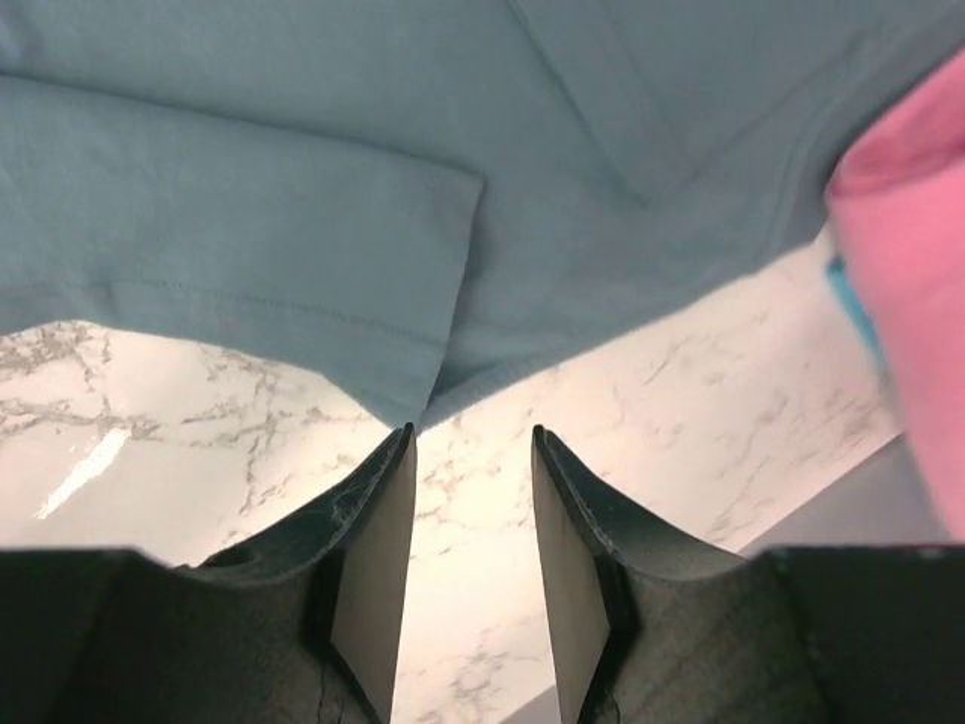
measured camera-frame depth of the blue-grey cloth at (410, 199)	0.211 metres
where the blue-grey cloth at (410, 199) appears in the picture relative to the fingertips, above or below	above
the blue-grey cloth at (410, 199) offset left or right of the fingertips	left by 0.022 metres
